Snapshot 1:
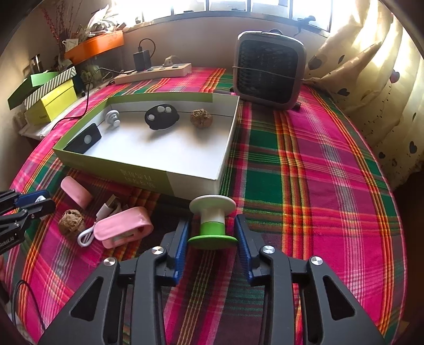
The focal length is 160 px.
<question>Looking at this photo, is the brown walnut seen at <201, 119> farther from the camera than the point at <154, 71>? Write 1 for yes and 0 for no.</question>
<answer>0</answer>
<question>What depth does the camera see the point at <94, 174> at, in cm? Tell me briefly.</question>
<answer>Around 15.7 centimetres.</answer>
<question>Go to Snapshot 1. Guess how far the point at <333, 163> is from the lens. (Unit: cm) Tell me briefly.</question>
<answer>17.2 centimetres.</answer>
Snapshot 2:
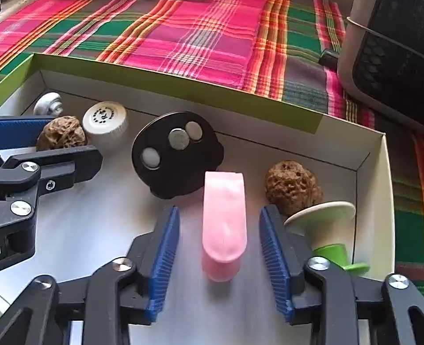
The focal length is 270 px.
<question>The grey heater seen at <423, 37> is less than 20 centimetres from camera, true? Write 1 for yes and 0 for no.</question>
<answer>1</answer>
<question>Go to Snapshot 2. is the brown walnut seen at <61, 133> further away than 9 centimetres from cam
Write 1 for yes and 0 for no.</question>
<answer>1</answer>
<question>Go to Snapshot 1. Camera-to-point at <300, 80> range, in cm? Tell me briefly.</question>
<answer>Roughly 19.1 centimetres from the viewpoint.</answer>
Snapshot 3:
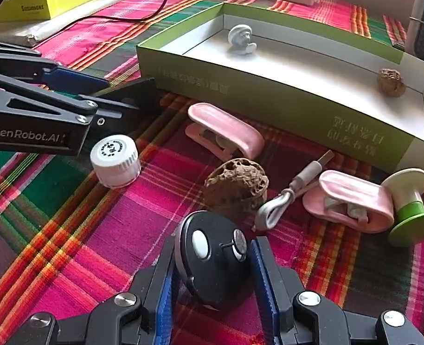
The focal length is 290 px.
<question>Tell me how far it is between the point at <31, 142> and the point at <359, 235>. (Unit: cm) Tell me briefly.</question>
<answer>My estimate is 16.8 centimetres.</answer>
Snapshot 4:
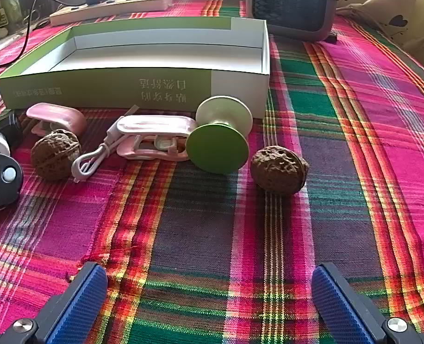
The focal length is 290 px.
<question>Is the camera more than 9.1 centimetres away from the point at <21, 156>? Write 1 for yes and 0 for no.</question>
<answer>1</answer>
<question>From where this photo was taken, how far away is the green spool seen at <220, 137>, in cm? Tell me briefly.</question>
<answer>Close to 14.5 centimetres.</answer>
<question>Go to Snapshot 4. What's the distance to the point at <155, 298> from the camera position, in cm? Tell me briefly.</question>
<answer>Close to 11.0 centimetres.</answer>
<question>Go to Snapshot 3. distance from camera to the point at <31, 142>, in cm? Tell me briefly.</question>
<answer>10.7 centimetres.</answer>
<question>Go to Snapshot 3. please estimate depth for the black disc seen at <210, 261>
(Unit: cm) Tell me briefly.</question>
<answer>Around 10.0 centimetres.</answer>
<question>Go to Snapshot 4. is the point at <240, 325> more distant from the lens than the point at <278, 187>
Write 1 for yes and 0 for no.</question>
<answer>0</answer>
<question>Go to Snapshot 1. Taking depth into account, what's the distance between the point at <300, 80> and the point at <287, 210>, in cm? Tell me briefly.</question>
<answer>~20.1 centimetres</answer>
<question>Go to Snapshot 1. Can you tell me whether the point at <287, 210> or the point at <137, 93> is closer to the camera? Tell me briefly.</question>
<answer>The point at <287, 210>, by the look of it.</answer>
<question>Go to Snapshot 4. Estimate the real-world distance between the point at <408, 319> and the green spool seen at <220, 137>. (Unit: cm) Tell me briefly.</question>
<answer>I get 13.2 centimetres.</answer>
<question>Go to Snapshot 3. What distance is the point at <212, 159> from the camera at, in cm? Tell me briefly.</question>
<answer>Its depth is about 17.4 centimetres.</answer>
